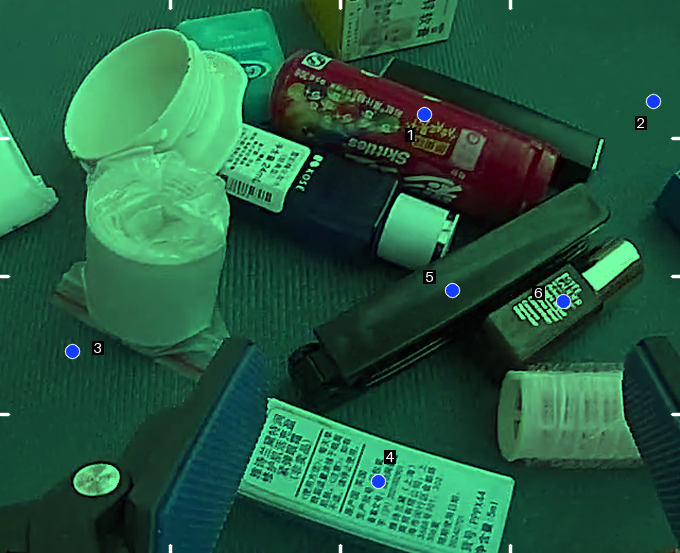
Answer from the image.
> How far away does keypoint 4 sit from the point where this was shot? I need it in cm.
14.8 centimeters
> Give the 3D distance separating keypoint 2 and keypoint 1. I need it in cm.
12.4 centimeters
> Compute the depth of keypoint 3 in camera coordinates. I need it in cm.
18.3 centimeters
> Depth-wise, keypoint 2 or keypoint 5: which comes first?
keypoint 5
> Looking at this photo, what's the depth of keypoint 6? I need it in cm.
17.8 centimeters
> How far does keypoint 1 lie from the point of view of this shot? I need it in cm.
18.9 centimeters
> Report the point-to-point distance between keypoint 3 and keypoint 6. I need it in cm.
14.4 centimeters
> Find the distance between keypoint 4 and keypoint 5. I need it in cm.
5.4 centimeters
